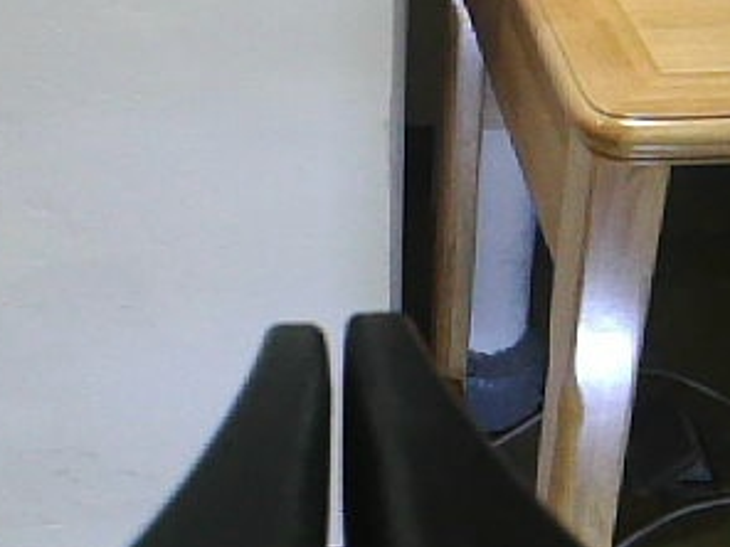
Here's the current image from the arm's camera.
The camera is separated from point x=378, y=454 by 96 mm.
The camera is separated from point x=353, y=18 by 826 mm.
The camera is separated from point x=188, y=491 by 90 mm.
